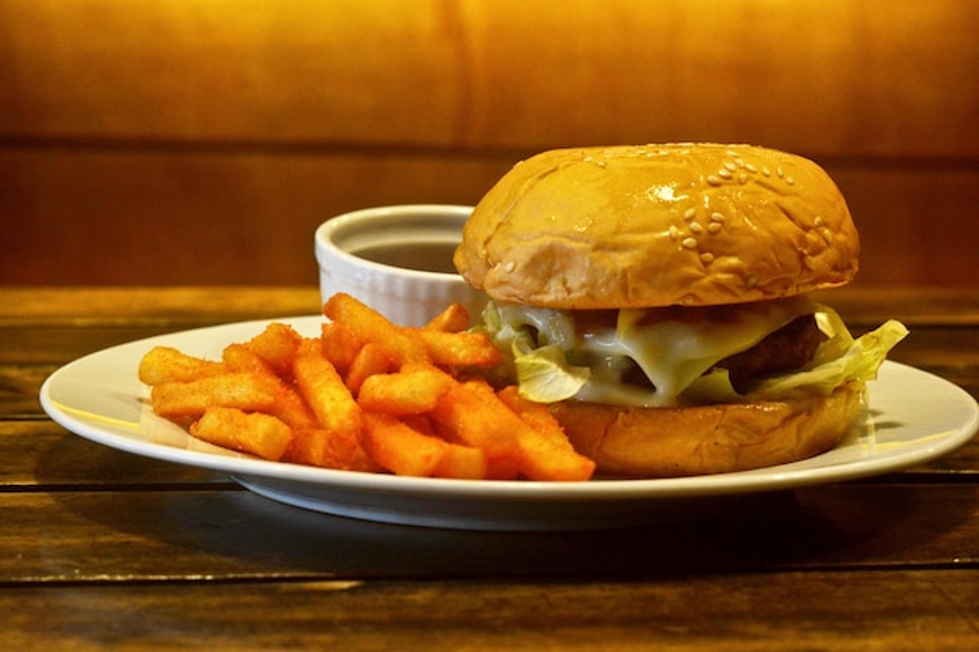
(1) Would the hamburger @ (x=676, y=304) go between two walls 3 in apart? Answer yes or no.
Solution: no
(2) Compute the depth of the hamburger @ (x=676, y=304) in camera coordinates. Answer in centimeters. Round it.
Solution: 50 cm
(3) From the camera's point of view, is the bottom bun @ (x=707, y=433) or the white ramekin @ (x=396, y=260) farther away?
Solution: the white ramekin
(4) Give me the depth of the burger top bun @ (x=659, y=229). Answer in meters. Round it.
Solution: 0.49 m
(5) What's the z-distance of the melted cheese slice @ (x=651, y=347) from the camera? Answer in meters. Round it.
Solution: 0.50 m
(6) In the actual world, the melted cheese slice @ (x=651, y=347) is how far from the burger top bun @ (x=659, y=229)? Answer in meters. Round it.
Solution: 0.03 m
